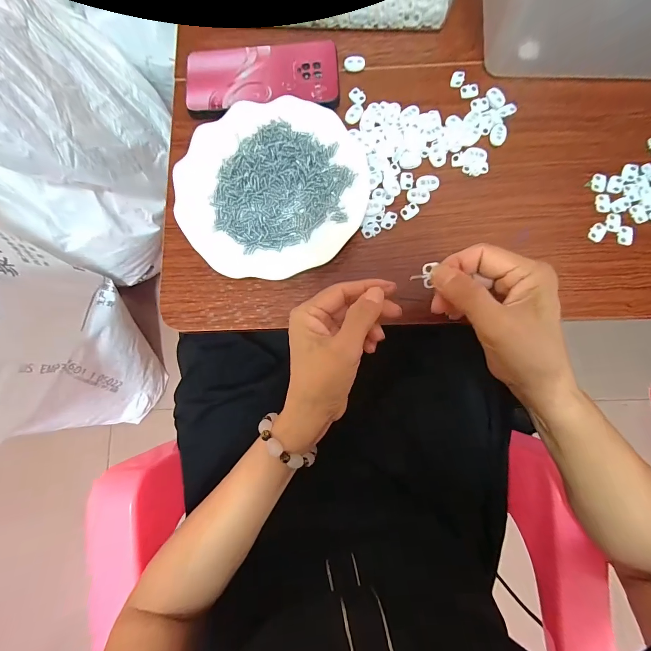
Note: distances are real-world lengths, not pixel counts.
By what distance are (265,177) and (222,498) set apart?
298 millimetres

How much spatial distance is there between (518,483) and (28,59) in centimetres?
81.7

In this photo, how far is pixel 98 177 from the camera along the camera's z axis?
20.40 inches

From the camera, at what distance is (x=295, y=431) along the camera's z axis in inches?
9.24

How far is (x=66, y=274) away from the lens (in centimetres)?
55.9

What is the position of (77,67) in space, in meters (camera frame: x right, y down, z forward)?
(-0.376, -0.392, 0.487)

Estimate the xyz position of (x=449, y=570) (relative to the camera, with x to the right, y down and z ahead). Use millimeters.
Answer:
(133, 263, 344)

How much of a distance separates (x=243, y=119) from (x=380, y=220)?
0.574 ft

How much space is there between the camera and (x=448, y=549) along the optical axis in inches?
13.87

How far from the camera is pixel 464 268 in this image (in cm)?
24.3

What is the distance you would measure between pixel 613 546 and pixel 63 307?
0.79m

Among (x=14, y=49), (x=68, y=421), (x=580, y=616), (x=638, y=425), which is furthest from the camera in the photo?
(x=638, y=425)

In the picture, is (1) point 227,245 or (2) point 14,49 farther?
(2) point 14,49

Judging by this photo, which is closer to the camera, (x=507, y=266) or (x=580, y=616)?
(x=507, y=266)

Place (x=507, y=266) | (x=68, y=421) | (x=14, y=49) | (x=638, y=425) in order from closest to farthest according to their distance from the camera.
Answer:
(x=507, y=266) < (x=14, y=49) < (x=68, y=421) < (x=638, y=425)

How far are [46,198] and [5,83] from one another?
0.18 metres

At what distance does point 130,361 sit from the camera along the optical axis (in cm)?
70.0

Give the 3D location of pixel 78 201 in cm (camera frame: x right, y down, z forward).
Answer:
(-42.3, -21.3, 54.8)

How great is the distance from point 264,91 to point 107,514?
1.676ft

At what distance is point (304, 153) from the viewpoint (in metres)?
0.32

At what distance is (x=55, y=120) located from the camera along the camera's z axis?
1.476ft

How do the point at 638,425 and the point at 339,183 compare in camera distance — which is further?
the point at 638,425

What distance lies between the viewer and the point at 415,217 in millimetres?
324
